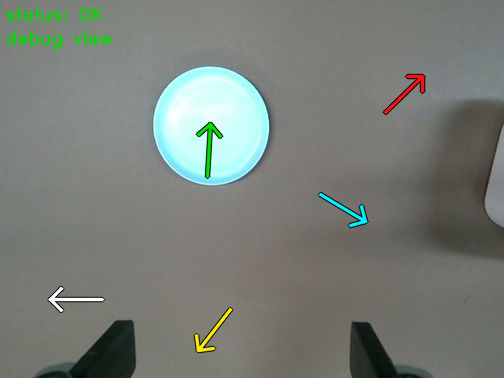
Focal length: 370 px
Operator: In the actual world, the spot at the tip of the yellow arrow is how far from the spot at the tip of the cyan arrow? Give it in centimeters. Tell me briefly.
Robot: ~38.3 cm
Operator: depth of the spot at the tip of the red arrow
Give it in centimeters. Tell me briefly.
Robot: 57.6 cm from the camera.
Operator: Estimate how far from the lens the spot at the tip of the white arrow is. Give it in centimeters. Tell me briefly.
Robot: Maybe 67.4 cm.
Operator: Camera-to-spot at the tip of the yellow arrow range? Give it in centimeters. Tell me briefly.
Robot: Approximately 66.9 cm.
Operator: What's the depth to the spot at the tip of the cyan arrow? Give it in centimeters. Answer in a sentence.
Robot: The depth is 61.4 cm.
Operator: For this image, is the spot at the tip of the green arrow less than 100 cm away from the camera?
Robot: Yes.
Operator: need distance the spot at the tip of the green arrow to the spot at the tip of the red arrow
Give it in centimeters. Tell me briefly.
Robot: Straight line: 34.5 cm.
